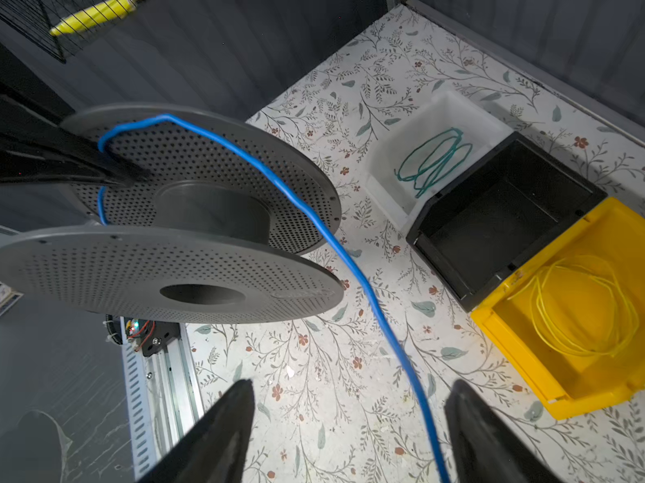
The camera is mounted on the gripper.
Does the width of the black bin located at (504, 221) exceed 60 mm? yep
With respect to the picture, does the white bin located at (440, 114) head down or up to reach the black bin located at (504, 221)? down
In which direction, left or right, would the black bin located at (504, 221) need to slide to be horizontally centred in this wrist-camera image? left
To place the white bin located at (440, 114) at the horizontal centre of the image, should we move it left or right? left
